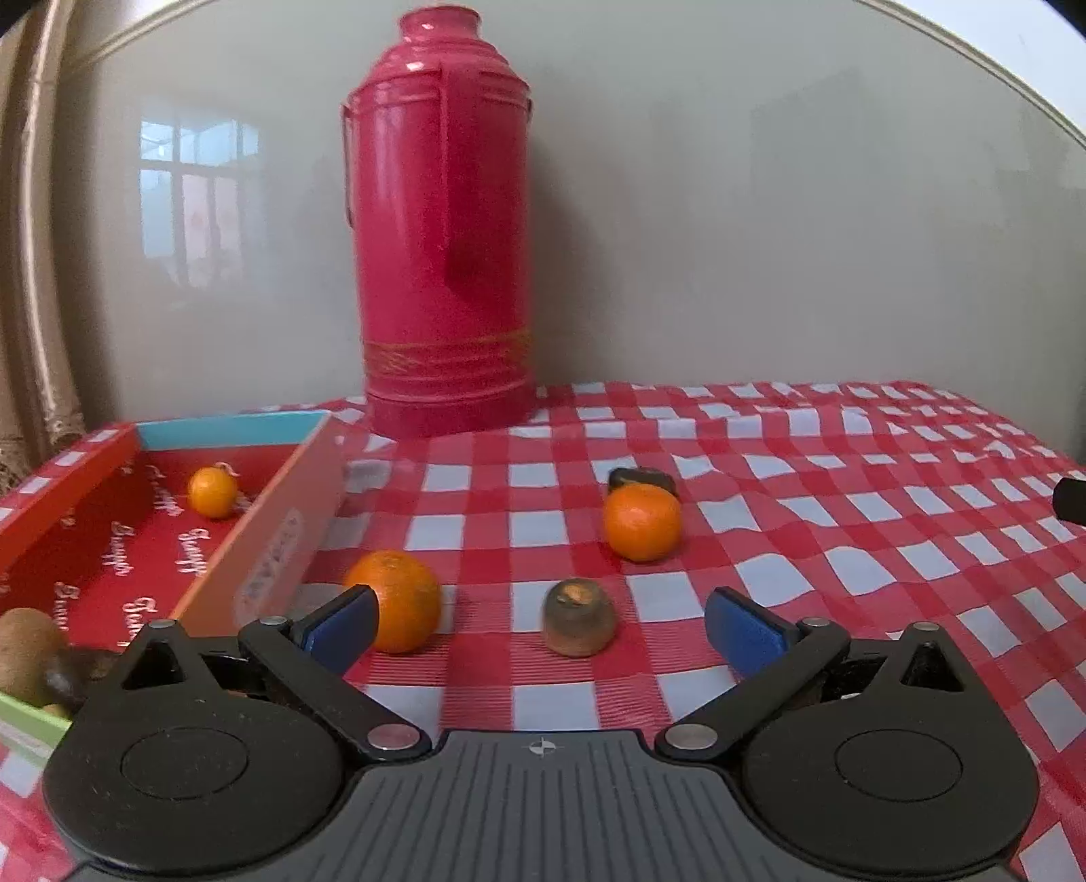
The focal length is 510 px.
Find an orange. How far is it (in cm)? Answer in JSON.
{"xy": [405, 586], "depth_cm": 18.4}
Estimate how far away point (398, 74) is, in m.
0.268
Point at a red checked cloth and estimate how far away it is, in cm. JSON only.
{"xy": [869, 507], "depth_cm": 28.3}
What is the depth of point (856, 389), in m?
0.512
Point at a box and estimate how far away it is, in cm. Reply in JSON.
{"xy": [224, 574], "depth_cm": 15.2}
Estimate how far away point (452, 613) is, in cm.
21.6
